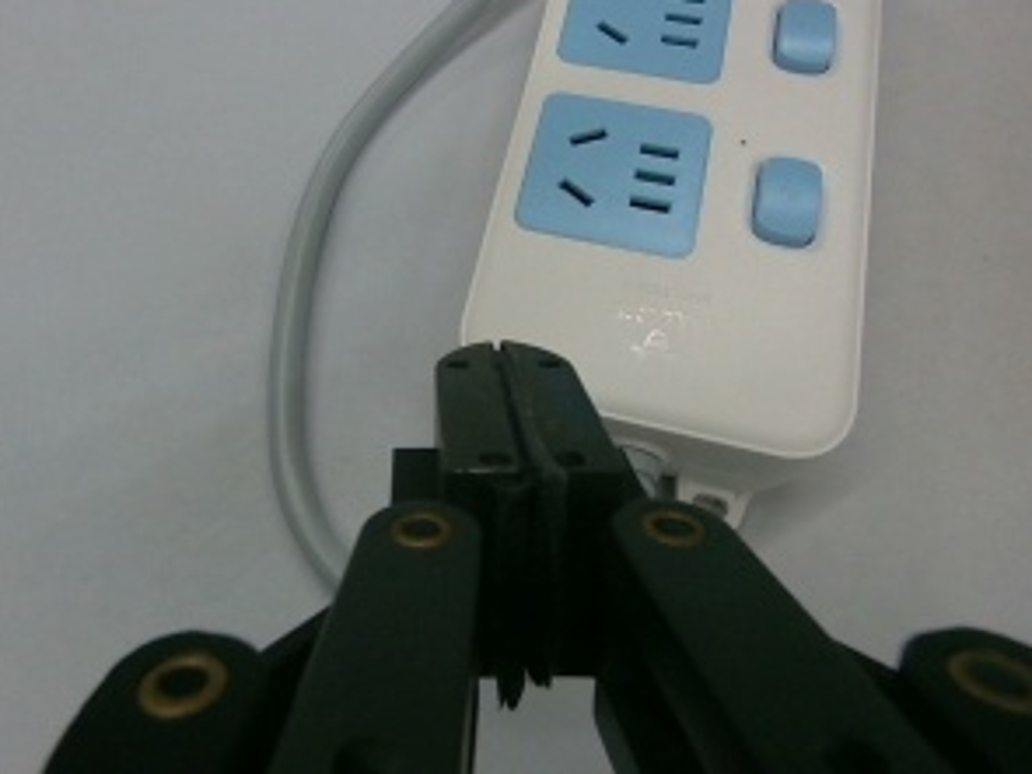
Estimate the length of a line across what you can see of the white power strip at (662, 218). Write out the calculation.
Physical size ~ 7.0 cm
Edge pixels: (495, 208), (865, 231)
Apparent size = sqrt((865 - 495)**2 + (231 - 208)**2) = 371 px
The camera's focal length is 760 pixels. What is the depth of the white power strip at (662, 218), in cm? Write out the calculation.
Distance = focal length * physical size / apparent size = 760 * 7.0 / 371 = 14.3 cm
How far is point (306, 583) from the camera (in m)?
0.151
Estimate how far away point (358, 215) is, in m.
0.184
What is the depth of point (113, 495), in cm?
16.0
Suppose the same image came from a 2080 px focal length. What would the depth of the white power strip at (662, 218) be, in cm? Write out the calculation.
Distance = focal length * physical size / apparent size = 2080 * 7.0 / 371 = 39.2 cm
